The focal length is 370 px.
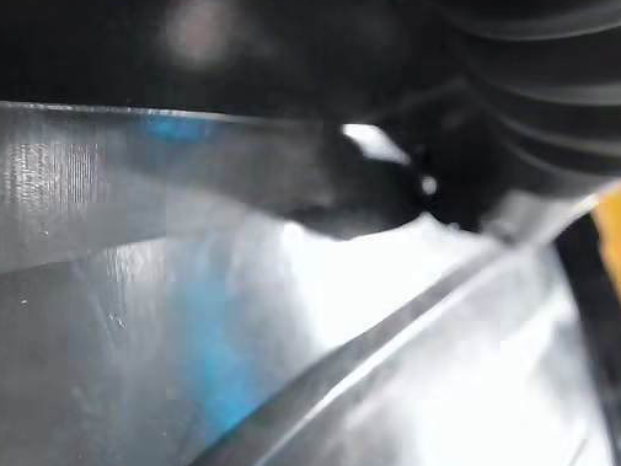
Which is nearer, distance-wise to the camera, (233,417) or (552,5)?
(552,5)

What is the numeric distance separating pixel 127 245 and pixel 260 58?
4.1 centimetres

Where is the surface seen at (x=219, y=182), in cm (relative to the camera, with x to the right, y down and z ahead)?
(-2.0, -1.1, 8.0)

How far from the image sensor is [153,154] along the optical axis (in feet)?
0.232

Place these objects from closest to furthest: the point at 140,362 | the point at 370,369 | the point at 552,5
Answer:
the point at 552,5 < the point at 140,362 < the point at 370,369

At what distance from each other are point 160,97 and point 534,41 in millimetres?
61

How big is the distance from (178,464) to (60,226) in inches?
1.81

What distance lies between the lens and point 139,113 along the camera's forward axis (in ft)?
0.230

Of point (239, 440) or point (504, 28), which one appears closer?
point (504, 28)

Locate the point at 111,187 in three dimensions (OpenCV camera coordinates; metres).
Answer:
(-0.035, -0.008, 0.066)

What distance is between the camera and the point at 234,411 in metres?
0.075

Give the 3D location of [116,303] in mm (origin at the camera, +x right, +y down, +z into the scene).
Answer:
(-34, 12, 64)

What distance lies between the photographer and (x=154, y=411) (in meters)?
0.065

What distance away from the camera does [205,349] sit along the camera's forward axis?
0.241 feet

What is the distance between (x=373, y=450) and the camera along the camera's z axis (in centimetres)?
9.5

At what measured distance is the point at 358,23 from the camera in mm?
63

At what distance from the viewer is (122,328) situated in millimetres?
64

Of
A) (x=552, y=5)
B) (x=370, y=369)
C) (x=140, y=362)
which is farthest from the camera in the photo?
(x=370, y=369)

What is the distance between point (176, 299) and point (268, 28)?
5.1 cm

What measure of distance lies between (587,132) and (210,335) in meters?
0.078

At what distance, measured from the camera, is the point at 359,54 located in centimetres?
7.0

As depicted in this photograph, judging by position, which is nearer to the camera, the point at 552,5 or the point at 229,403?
the point at 552,5
